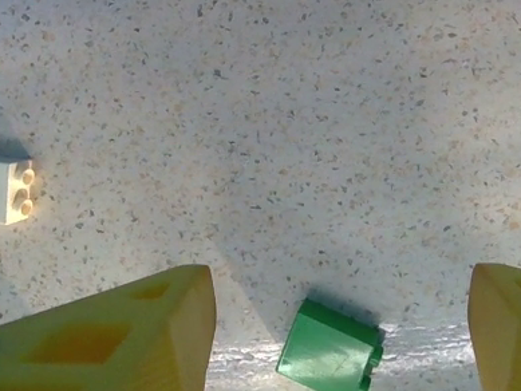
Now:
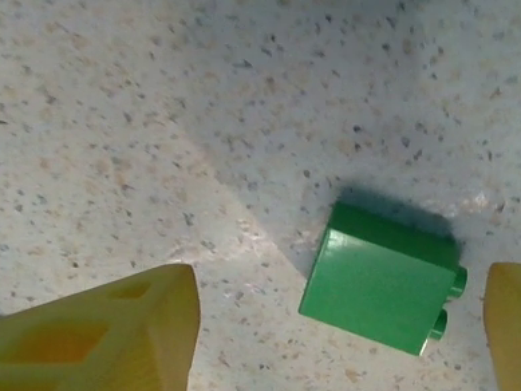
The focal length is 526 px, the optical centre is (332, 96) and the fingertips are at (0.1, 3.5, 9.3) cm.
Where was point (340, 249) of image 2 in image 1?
[306, 329]
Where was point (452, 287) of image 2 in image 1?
[374, 359]
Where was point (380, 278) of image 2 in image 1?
[330, 350]
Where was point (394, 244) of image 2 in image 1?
[340, 327]
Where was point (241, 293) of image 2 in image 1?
[239, 360]
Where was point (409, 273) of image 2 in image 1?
[349, 348]
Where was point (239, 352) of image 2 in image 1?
out of view
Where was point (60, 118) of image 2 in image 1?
[138, 232]
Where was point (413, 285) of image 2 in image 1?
[351, 357]
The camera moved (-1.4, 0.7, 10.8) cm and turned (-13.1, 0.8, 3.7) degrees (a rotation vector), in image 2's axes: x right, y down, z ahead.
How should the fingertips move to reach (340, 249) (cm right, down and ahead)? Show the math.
In image 1: (306, 329)
Lens distortion: small
Without the rotation = (306, 329) rotated by (13.1, -0.8, -3.7) degrees = (311, 198)
Disparity in y = 198 - 249 = -51 px
Pixels from centre = 198 - 96 = 102 px
Depth = (focal length * move down - pixels from centre * move ahead) / disparity = (526 * 0.7 - 102 * 10.8) / (-51) = (368.2 - 1101.6) / (-51) = -733.4 / (-51) = 14.4 cm
Right of the camera = (x - centre x) * depth / focal length = (340 - 332) * 14.4 / 526 = 0.2 cm
Down from the camera = (y - centre y) * depth / focal length = (249 - 96) * 14.4 / 526 = 4.2 cm
Offset = (right, down, depth) - fingertips = (0.2, 4.2, 14.4) - (0.1, 3.5, 9.3) = (0.1, 0.7, 5.1) cm
Between the fingers? no
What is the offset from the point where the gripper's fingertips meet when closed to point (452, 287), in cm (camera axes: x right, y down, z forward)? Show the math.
In image 1: (374, 359)
Lens distortion: small
Without the rotation = (374, 359) rotated by (13.1, -0.8, -3.7) degrees = (375, 219)
Disparity in x = 375 - 452 = -77 px
Pixels from centre = 375 - 332 = 43 px
Depth = (focal length * move right - pixels from centre * move ahead) / disparity = (526 * (-1.4) - 43 * 10.8) / (-77) = (-736.4 - 464.4) / (-77) = -1200.8 / (-77) = 15.6 cm
Right of the camera = (x - centre x) * depth / focal length = (452 - 332) * 15.6 / 526 = 3.6 cm
Down from the camera = (y - centre y) * depth / focal length = (287 - 96) * 15.6 / 526 = 5.7 cm
Offset = (right, down, depth) - fingertips = (3.6, 5.7, 15.6) - (0.1, 3.5, 9.3) = (3.5, 2.2, 6.3) cm
Between the fingers? no
